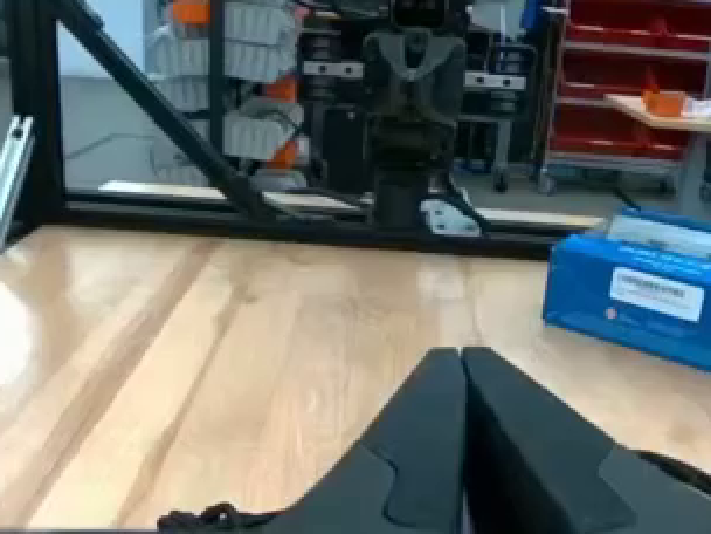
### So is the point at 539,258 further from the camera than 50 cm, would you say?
Yes.

